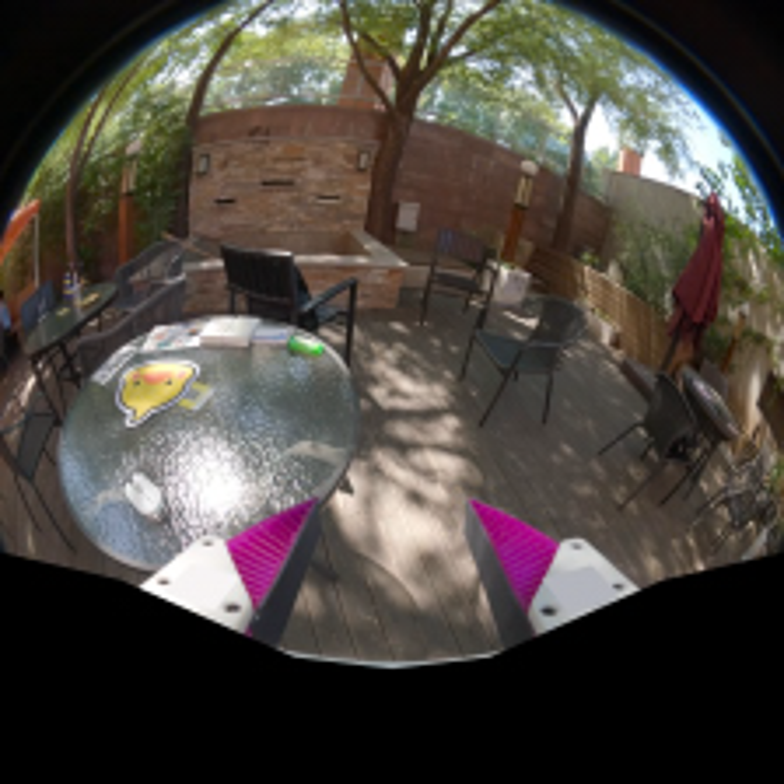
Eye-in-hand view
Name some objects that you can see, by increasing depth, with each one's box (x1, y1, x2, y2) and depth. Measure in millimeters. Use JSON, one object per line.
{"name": "yellow cartoon sticker", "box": [116, 360, 200, 427], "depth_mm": 547}
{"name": "magazine", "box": [140, 326, 200, 354], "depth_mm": 717}
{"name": "green object", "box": [287, 336, 326, 357], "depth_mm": 769}
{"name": "black patio chair", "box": [220, 245, 357, 368], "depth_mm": 1196}
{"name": "black patio chair", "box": [458, 298, 588, 427], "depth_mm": 1707}
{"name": "black patio chair", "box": [420, 228, 497, 326], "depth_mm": 2708}

